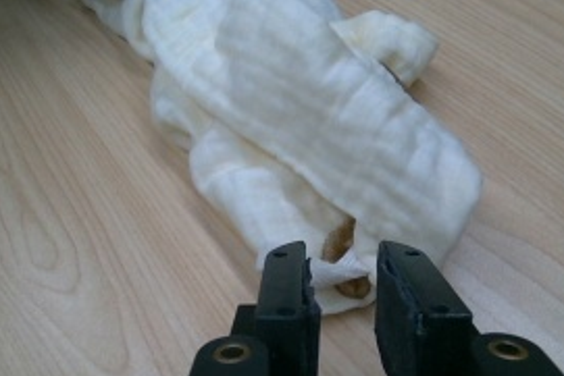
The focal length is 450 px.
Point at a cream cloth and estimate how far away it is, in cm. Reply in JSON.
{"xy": [321, 150], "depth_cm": 14.2}
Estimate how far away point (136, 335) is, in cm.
14.7
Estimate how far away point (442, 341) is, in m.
0.072
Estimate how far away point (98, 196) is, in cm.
17.4
